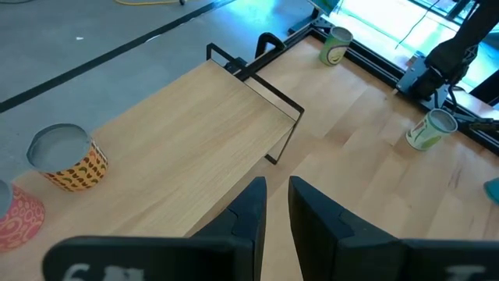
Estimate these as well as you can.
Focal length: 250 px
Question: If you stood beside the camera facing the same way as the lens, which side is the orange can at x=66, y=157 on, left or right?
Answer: left

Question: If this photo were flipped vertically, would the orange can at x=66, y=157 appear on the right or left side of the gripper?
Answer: left

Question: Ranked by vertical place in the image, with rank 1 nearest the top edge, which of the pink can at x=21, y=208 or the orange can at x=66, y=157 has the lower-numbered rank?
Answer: the orange can

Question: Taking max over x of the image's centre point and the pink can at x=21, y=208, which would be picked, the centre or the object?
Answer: the centre

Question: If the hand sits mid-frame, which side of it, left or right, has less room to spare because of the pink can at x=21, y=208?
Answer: left

